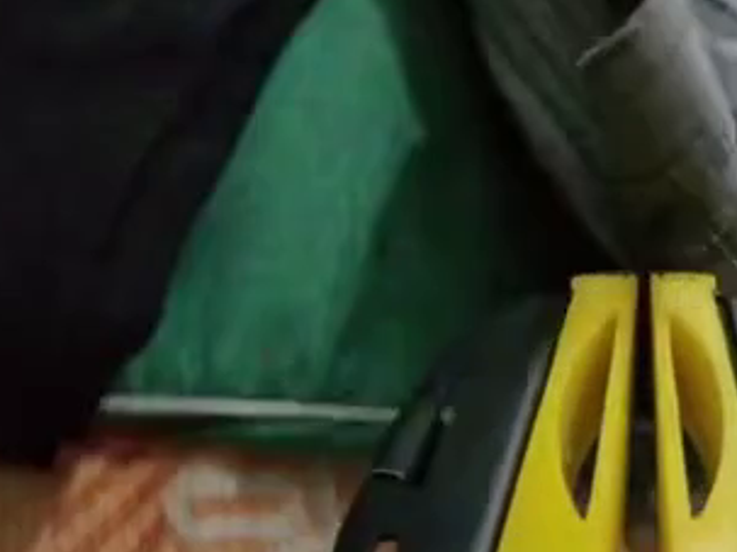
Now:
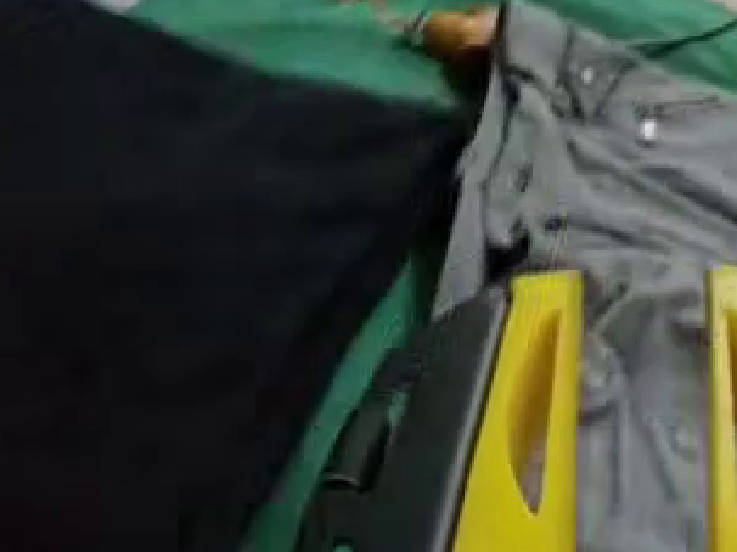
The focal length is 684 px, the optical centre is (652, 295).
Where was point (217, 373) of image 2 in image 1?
[143, 53]
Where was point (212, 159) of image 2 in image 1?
out of view
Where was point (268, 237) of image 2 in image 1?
out of view
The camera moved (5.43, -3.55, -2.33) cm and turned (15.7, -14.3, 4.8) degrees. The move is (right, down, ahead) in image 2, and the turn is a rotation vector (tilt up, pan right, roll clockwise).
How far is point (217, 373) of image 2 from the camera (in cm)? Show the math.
In image 1: (143, 53)
Lens distortion: too large to triangulate
Estimated depth ≈ 21.0 cm
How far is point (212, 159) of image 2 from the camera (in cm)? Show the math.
In image 1: out of view, so can't triangulate
Estimated depth ≈ 27.4 cm
